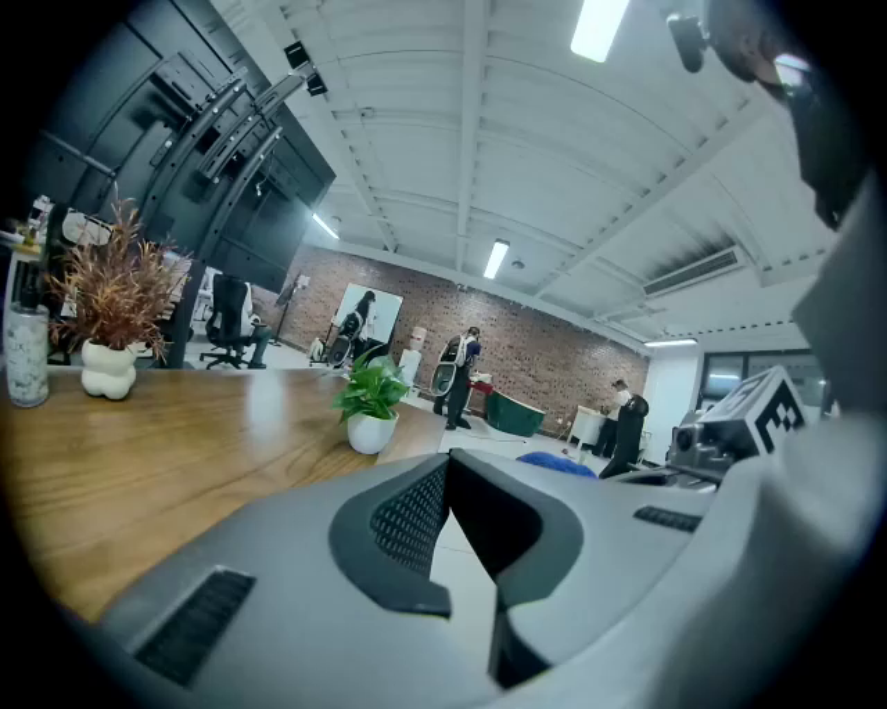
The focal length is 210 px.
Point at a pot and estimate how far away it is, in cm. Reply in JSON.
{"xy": [367, 432], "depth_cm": 36.6}
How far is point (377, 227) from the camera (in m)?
3.33
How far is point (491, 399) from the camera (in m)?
3.56
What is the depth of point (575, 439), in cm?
398.9
